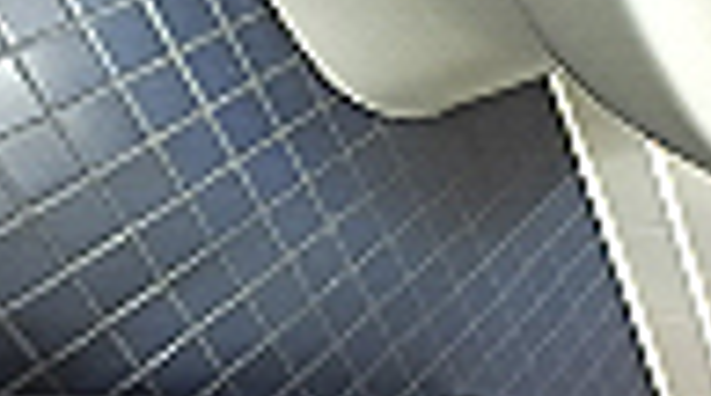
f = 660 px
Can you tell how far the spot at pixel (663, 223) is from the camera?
80.2 cm

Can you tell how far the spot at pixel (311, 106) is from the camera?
62.3 cm

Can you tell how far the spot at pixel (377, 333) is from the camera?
67.4 cm

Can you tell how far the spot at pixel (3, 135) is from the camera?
49.3 cm

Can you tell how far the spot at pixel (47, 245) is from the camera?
50.9 cm

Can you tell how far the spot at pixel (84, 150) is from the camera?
52.0 cm

